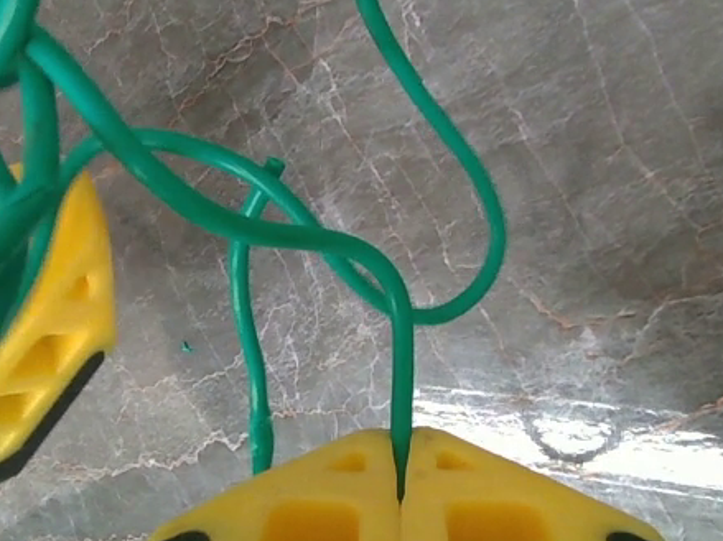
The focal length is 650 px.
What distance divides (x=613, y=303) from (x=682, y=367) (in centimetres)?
1.6

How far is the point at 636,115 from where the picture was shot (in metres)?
0.108

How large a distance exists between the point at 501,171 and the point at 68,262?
7.8 cm

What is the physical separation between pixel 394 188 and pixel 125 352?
108 millimetres

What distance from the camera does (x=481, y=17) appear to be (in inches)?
4.69

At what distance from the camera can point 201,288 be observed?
6.96 inches

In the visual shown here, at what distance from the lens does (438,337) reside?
0.457 feet

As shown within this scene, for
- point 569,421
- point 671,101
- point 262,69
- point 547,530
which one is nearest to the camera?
point 547,530

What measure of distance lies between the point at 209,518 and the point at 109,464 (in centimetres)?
16.4

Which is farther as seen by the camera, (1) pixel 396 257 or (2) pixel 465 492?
(1) pixel 396 257

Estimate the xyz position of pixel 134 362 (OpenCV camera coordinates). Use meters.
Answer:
(-0.067, 0.027, 0.199)

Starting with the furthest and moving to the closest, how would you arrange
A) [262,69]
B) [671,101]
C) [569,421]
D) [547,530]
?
[262,69] > [569,421] > [671,101] > [547,530]

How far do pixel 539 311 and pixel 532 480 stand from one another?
2.17 inches

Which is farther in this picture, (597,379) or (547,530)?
(597,379)

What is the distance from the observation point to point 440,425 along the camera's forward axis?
0.471ft

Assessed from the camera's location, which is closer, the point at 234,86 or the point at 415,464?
the point at 415,464

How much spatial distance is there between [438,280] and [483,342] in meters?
0.016

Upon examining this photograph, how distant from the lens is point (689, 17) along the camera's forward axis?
0.100 metres

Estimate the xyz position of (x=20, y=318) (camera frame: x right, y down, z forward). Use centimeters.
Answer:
(-5.1, 0.7, 10.0)

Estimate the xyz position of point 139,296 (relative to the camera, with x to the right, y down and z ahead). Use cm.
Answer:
(-6.4, 0.7, 19.2)

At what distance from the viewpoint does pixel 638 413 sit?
0.119 m

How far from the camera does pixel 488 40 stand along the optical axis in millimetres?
119

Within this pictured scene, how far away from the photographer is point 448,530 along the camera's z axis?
0.223 ft
